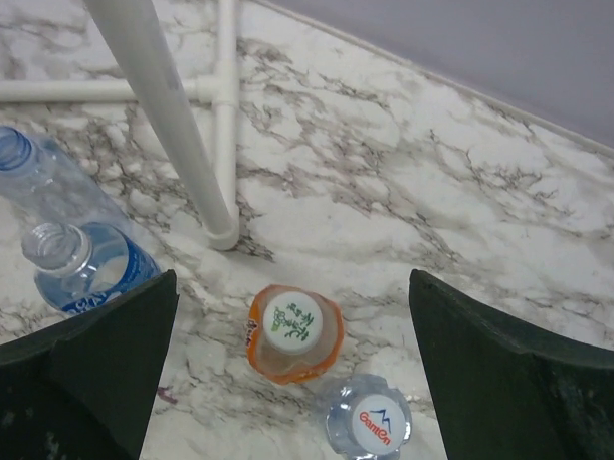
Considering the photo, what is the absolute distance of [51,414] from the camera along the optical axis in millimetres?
78

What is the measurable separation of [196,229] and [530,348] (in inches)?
15.95

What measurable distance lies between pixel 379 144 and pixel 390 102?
67mm

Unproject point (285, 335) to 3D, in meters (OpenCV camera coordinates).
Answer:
(-0.010, 0.051, 0.190)

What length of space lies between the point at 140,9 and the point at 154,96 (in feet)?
0.161

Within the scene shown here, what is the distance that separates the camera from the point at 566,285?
1.453 ft

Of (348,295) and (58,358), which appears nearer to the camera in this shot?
(58,358)

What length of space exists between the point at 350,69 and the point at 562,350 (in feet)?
1.705

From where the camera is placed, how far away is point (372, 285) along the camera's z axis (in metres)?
0.431

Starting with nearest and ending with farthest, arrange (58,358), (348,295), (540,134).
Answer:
(58,358), (348,295), (540,134)

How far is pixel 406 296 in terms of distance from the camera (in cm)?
42.8

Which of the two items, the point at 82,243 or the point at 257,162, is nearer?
the point at 82,243

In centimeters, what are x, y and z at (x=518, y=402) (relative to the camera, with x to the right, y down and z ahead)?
(3.8, 3.1, 7.1)

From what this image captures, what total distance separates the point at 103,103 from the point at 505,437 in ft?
1.806

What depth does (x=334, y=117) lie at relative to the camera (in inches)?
19.90

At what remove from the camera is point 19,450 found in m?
0.070

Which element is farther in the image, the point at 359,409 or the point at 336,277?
the point at 336,277

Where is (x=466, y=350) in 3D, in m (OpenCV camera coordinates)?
(0.038, 0.029, 0.094)

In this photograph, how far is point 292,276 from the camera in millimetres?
430

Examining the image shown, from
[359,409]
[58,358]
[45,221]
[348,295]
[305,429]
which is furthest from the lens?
[348,295]

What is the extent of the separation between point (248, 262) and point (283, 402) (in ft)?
0.484

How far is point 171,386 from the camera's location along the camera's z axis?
38.5cm

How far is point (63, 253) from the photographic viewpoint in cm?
22.3
